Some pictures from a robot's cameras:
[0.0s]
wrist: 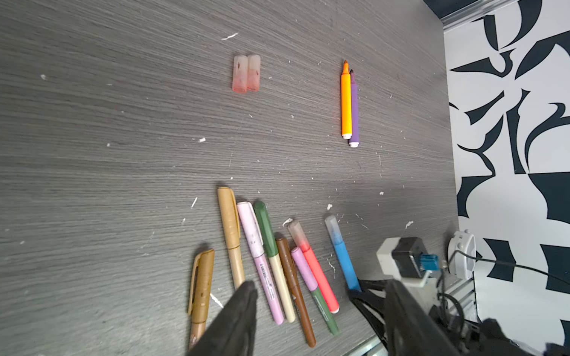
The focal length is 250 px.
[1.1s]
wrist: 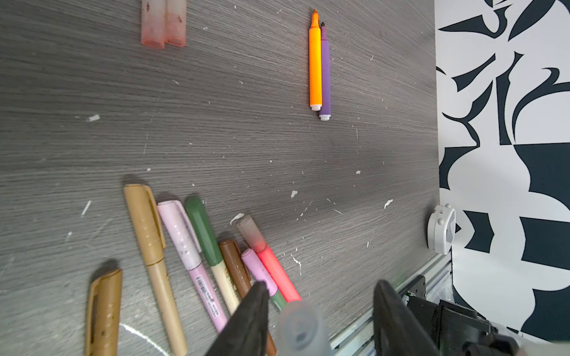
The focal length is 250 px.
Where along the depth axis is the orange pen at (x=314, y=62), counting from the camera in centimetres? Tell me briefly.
Close to 30.9 cm.
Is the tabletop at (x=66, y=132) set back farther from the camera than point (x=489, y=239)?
nope
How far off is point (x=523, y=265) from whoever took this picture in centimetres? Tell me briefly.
That's 55.9 cm.
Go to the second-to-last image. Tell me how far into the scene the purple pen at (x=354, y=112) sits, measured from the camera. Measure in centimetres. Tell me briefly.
39.0 cm or so.
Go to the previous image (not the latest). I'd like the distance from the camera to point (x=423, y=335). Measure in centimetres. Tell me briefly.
Maybe 6.6 cm.
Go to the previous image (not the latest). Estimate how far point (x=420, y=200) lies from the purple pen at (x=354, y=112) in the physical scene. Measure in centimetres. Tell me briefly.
Close to 27.8 cm.
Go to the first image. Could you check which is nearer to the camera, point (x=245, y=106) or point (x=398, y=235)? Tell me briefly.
Point (x=245, y=106) is closest.
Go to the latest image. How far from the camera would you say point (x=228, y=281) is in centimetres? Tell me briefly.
It's 25.1 cm away.
